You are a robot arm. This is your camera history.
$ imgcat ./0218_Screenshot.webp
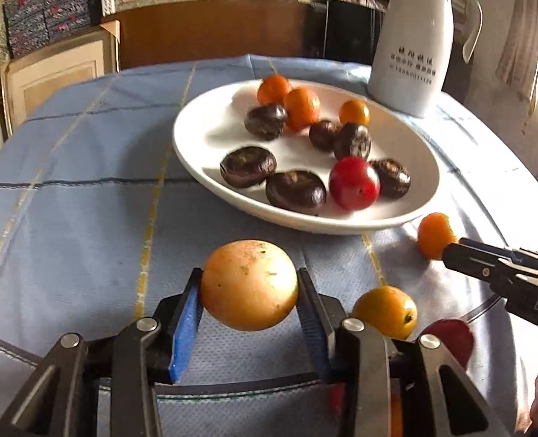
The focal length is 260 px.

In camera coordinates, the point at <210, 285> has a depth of 10 centimeters.
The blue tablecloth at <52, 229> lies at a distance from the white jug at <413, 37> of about 53 centimeters.
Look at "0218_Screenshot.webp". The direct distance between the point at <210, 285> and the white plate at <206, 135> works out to 18 centimeters.
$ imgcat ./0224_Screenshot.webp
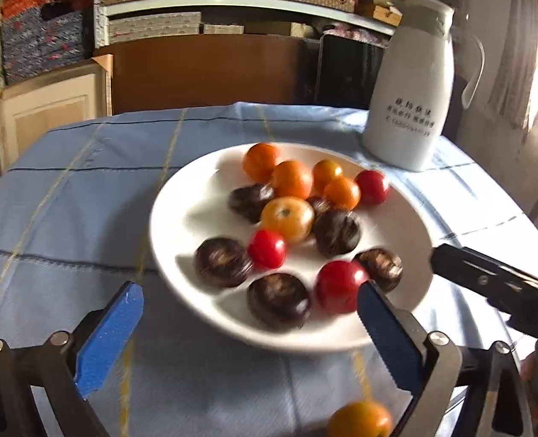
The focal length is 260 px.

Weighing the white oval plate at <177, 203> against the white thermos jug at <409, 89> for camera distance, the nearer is the white oval plate.
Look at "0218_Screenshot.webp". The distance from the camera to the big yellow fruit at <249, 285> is 10 centimeters.
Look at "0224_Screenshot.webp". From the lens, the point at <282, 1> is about 81 centimeters away.
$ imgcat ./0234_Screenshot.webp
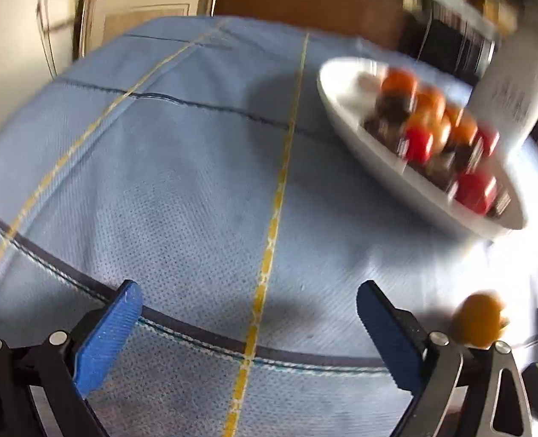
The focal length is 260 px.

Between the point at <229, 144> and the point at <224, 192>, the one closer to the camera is the point at <224, 192>.
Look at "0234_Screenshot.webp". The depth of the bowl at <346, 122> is 16 centimeters.
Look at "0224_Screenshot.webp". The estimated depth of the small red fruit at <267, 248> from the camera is 19 centimeters.
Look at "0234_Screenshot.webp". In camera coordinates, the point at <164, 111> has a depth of 19 centimeters.
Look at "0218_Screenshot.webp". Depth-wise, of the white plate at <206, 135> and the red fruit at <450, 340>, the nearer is the red fruit.
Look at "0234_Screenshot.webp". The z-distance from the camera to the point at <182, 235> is 13 centimeters.
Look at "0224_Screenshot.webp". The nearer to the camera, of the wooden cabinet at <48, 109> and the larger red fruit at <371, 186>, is the larger red fruit.
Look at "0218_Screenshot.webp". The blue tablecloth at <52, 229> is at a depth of 16 centimeters.
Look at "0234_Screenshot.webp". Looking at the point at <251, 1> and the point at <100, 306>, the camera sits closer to the point at <100, 306>.
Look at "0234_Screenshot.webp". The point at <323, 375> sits 10 centimeters from the camera.
